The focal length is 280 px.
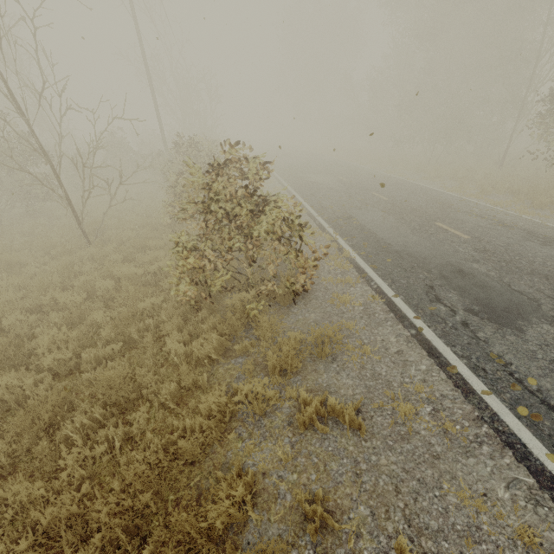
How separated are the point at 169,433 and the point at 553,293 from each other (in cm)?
774

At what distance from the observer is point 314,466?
3.37m

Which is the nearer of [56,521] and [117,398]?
[56,521]

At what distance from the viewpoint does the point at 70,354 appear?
16.5ft

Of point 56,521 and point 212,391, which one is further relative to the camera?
point 212,391

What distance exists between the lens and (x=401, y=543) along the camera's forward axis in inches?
102

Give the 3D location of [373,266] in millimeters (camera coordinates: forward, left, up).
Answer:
(7387, -2574, 289)

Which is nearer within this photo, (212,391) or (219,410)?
(219,410)

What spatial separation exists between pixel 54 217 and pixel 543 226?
19742 mm

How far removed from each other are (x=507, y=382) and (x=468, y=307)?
1.83 m

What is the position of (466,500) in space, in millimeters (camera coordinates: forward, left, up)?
(2943, -2010, -2378)

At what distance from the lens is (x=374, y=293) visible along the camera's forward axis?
6.51 metres

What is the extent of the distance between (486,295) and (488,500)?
4.12 m

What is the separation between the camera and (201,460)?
363 centimetres

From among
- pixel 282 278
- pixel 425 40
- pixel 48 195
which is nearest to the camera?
pixel 282 278

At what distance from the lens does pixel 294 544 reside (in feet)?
9.05

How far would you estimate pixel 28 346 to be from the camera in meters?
5.31

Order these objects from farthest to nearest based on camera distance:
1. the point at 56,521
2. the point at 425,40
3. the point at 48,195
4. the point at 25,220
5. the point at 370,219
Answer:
1. the point at 425,40
2. the point at 48,195
3. the point at 25,220
4. the point at 370,219
5. the point at 56,521

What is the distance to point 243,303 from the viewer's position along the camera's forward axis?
577 centimetres

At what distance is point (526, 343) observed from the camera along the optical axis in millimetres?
4641

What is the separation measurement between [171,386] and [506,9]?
2749 cm

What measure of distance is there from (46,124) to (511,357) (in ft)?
102

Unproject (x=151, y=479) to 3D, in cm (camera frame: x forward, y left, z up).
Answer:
(314, 143, -229)
